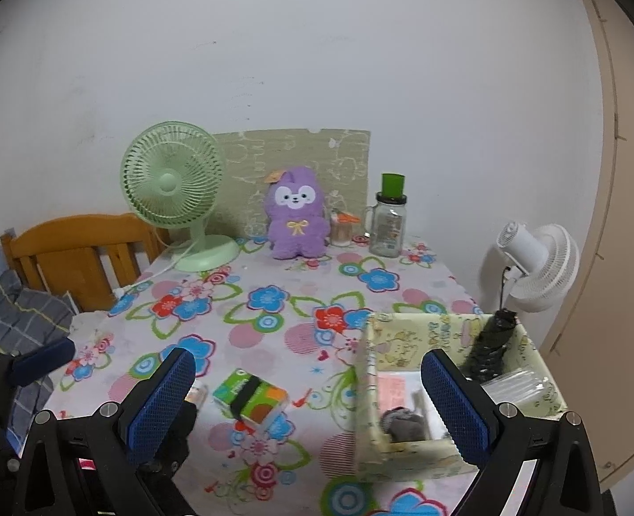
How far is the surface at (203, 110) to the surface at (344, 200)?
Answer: It comes to 17.3 in.
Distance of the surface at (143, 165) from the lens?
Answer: The depth is 16.2 in.
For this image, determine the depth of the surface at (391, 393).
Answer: Looks like 10.8 in.
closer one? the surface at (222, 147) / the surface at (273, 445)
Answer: The surface at (273, 445) is closest.
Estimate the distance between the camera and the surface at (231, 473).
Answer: It's about 7.7 in away.
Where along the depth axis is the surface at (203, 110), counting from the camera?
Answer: 22.5 in, roughly.
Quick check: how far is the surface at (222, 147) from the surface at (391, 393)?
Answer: The distance is about 25.3 in.
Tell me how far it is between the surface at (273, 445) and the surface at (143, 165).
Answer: Around 19.5 in, point to point.
